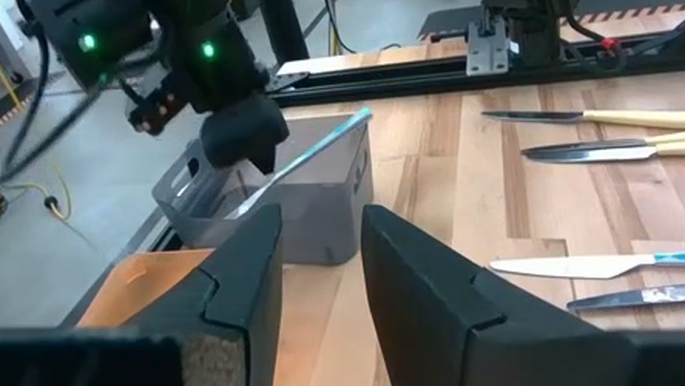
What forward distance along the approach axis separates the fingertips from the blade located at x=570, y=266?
225mm ahead.
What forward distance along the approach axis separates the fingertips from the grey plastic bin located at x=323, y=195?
283mm ahead.
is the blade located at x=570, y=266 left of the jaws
Nope
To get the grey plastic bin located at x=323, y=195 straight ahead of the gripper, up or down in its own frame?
Shift down.
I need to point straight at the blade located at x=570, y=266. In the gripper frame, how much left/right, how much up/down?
The gripper should go 212mm to the right and 165mm down.
